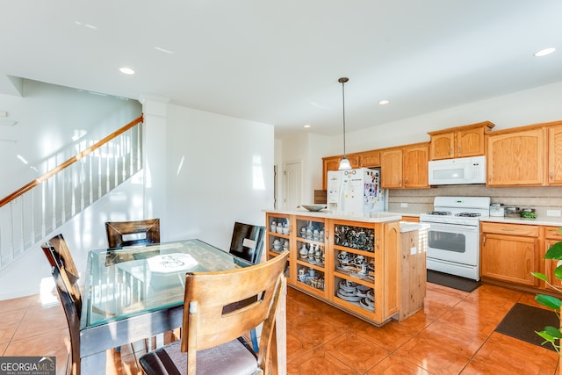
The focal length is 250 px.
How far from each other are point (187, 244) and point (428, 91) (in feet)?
11.9

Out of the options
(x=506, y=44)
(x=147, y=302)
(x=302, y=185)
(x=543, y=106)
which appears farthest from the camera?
(x=302, y=185)

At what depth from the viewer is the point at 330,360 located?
1.86m

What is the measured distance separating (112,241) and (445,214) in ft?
14.8

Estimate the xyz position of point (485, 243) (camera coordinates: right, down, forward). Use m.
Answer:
(2.77, 0.76, 3.37)

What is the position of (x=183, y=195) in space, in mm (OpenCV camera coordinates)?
(-1502, 122, 3844)

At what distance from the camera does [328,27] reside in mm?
2035

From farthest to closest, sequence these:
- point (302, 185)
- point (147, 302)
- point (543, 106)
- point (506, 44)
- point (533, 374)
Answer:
point (302, 185) > point (543, 106) > point (506, 44) > point (533, 374) > point (147, 302)

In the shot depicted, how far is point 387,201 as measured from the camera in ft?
16.5

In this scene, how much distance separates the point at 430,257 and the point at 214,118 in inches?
163

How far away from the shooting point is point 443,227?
3689 millimetres

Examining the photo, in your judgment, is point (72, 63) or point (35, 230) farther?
point (35, 230)

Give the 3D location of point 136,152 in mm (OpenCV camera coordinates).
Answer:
(-2331, -567, 4008)

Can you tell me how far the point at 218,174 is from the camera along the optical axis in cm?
421

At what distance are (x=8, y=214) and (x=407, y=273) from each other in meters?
4.91

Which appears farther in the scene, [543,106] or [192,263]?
[543,106]

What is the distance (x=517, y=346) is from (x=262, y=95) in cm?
364

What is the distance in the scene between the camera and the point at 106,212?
3.42 m

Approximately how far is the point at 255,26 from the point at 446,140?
11.3ft

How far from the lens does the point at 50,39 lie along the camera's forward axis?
7.06ft

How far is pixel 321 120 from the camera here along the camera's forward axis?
15.5 ft

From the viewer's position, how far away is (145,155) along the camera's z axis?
345cm

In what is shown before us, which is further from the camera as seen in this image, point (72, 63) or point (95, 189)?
point (95, 189)
